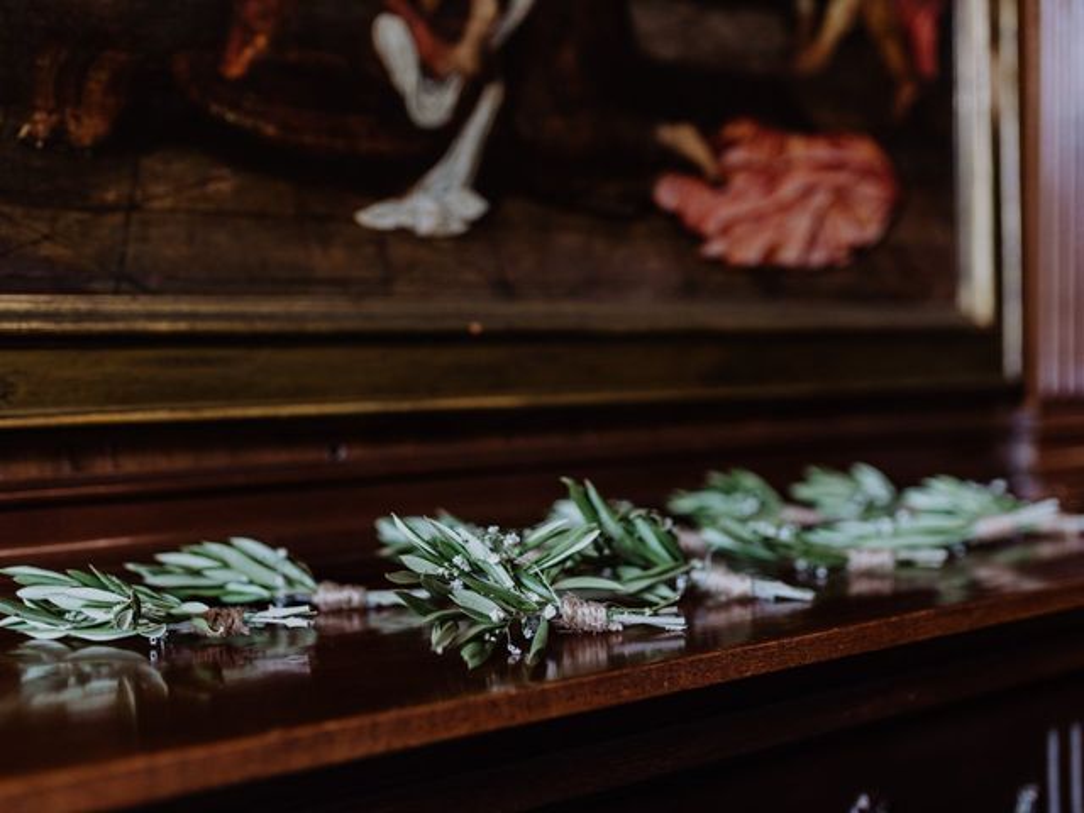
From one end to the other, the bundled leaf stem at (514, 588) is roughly 10.0 centimeters.
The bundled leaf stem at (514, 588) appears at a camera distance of 59.4 centimeters.
